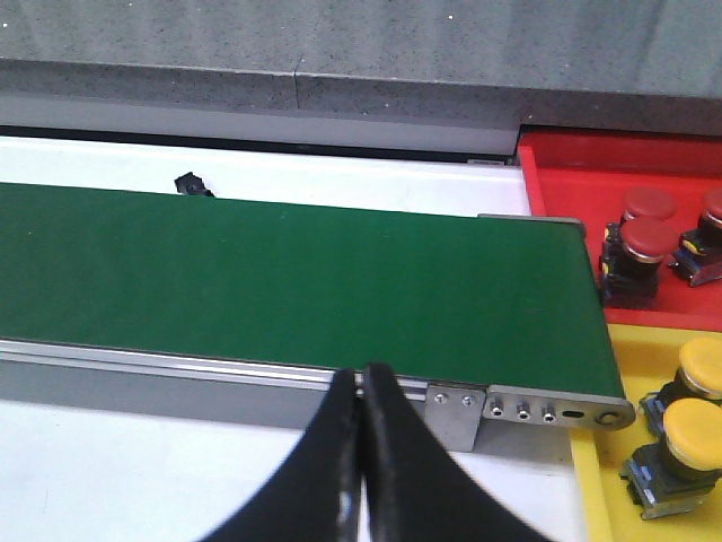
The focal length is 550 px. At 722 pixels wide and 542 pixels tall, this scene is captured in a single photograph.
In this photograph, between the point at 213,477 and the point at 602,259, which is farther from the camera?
the point at 602,259

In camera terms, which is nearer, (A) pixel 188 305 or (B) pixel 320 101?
(A) pixel 188 305

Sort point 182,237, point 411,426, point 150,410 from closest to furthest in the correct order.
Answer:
point 411,426, point 150,410, point 182,237

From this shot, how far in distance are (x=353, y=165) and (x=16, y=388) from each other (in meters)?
0.362

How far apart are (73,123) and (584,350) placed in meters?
0.568

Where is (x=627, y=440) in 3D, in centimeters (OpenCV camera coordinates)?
(17.3, 11.7, 35.9)

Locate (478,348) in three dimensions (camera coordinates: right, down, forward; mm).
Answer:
(72, 54, 332)

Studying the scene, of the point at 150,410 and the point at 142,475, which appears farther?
the point at 150,410

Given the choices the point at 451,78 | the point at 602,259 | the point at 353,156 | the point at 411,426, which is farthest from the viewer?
the point at 353,156

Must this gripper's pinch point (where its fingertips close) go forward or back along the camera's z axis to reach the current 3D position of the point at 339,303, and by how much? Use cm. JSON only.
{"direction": "forward", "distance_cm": 24.0}

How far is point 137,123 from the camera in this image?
0.608m

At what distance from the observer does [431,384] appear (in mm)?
316

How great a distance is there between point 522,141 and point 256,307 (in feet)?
1.130

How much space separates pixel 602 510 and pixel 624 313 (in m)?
0.151

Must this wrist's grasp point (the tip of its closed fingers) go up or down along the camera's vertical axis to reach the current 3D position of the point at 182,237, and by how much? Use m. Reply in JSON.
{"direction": "up", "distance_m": 0.047}

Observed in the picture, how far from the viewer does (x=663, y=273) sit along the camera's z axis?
0.472m

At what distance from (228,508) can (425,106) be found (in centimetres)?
38.8

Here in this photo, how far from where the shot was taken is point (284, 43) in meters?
0.582

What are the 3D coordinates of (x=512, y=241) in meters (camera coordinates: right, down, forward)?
(0.112, -0.012, 0.400)

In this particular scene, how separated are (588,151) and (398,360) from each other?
0.355 meters

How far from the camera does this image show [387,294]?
1.190 ft

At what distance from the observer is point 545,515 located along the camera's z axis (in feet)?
1.082

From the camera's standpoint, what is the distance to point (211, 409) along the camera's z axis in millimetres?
361

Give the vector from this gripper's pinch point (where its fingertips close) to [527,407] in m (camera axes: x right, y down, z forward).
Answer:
(0.092, 0.051, 0.196)

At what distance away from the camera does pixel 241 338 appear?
336 mm

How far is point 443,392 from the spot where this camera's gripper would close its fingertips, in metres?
0.210

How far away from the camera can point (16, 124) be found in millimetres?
628
